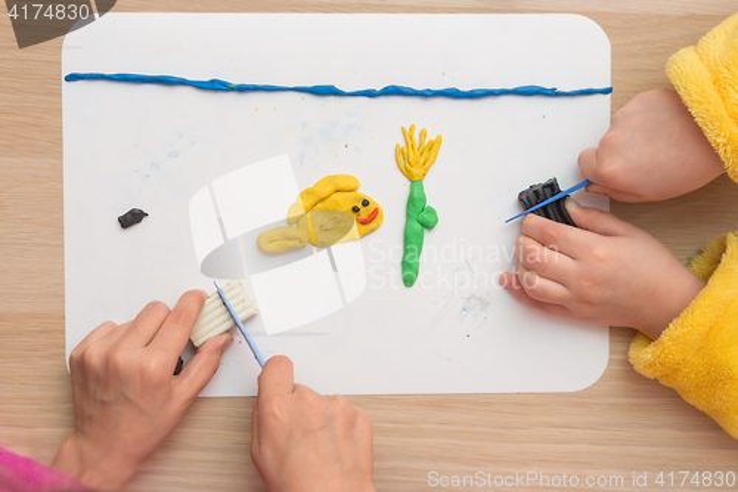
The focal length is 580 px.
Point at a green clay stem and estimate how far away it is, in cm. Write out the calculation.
Position in the image: (415, 231)
Edge pixels: (409, 285), (421, 180)
Size in the image = √((421 - 409)² + (285 - 180)²) = 106 px
True size ≈ 5.8 cm
Distance from the camera = focal length × true size / size in the image = 580 × 5.8 / 106 = 31.7 cm
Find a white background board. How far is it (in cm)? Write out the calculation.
Position in the image: (335, 142)
Edge pixels: (65, 138), (605, 204)
Size in the image = √((605 - 65)² + (204 - 138)²) = 544 px
True size ≈ 30.1 cm
Distance from the camera = focal length × true size / size in the image = 580 × 30.1 / 544 = 32.1 cm
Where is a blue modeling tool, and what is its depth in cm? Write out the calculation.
Position in the image: (241, 328)
Edge pixels: (214, 282), (263, 365)
Size in the image = √((263 - 214)² + (365 - 282)²) = 96 px
True size ≈ 5.1 cm
Distance from the camera = focal length × true size / size in the image = 580 × 5.1 / 96 = 30.8 cm
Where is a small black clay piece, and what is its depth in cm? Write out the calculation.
Position in the image: (543, 195)
Edge pixels: (524, 189), (576, 225)
Size in the image = √((576 - 524)² + (225 - 189)²) = 63 px
True size ≈ 3.4 cm
Distance from the camera = focal length × true size / size in the image = 580 × 3.4 / 63 = 31.3 cm
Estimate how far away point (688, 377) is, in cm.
30.2
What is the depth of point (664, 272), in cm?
30.3
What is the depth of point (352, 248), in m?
0.320
